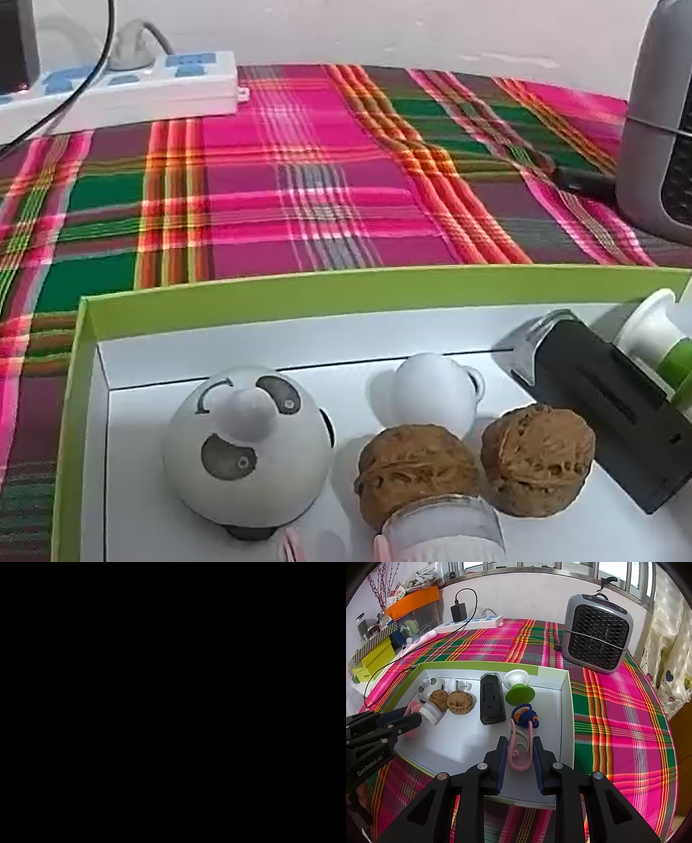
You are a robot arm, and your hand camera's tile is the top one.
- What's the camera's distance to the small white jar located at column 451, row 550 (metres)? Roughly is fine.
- approximately 0.11 m
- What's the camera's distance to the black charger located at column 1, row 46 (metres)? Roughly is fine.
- approximately 0.33 m
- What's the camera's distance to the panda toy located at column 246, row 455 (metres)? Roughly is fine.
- approximately 0.14 m
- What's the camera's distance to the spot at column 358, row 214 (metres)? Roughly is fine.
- approximately 0.28 m
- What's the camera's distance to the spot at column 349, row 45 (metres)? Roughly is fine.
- approximately 0.53 m
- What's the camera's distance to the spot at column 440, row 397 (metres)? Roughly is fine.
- approximately 0.16 m
